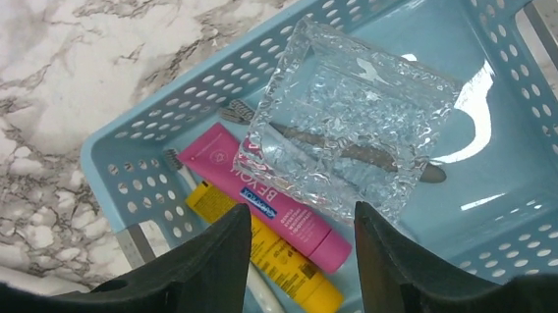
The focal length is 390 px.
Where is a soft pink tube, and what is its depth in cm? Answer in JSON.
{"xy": [210, 154], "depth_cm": 30.3}
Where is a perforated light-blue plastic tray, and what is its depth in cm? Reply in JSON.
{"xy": [531, 199], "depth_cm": 28.4}
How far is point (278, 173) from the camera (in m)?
0.224
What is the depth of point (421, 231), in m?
0.298
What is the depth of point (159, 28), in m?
0.327
